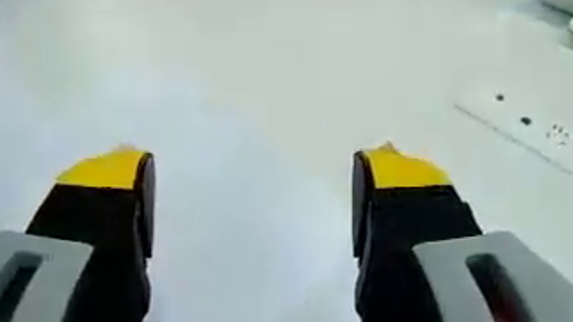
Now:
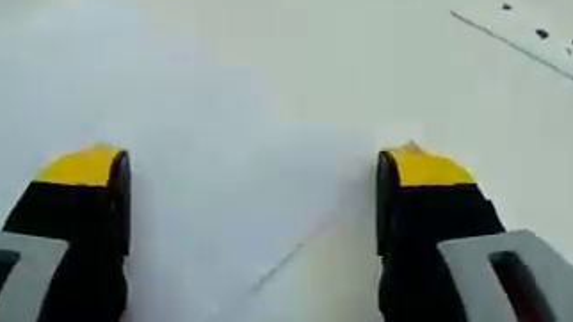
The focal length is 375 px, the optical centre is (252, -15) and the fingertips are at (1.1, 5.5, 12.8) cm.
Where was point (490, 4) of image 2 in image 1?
[485, 94]
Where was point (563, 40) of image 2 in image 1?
[544, 125]
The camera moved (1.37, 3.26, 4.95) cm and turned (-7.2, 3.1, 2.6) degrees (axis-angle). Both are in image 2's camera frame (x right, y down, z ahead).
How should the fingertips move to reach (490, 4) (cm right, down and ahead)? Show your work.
In image 1: (485, 94)
Lens distortion: too large to triangulate
Depth by eye ≈ 21.6 cm
Right of the camera ≈ 16.1 cm
Down from the camera ≈ 1.3 cm
Offset = (right, down, depth) - fingertips = (16.1, 1.3, 21.6) - (1.1, 5.5, 12.8) = (15.0, -4.2, 8.8) cm
Between the fingers? no
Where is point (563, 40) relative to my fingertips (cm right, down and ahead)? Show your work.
In image 1: (544, 125)
Lens distortion: too large to triangulate
Depth by eye ≈ 17.4 cm
Right of the camera ≈ 19.6 cm
Down from the camera ≈ 3.5 cm
Offset = (right, down, depth) - fingertips = (19.6, 3.5, 17.4) - (1.1, 5.5, 12.8) = (18.5, -2.0, 4.6) cm
Between the fingers? no
